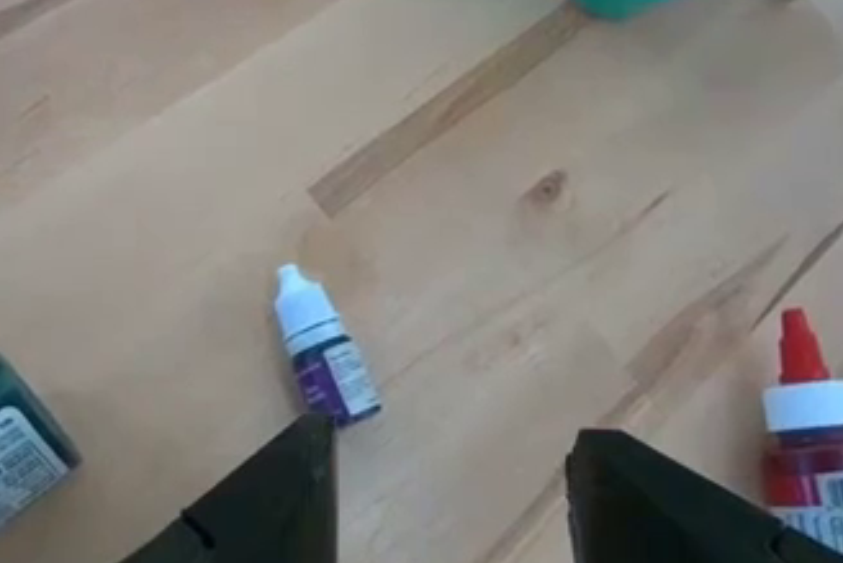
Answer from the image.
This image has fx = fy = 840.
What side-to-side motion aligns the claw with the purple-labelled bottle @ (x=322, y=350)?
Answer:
Left by 28 mm.
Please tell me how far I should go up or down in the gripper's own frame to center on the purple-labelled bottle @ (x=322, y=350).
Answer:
Down by 31 mm.
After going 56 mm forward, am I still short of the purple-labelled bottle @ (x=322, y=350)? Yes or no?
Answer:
Yes.
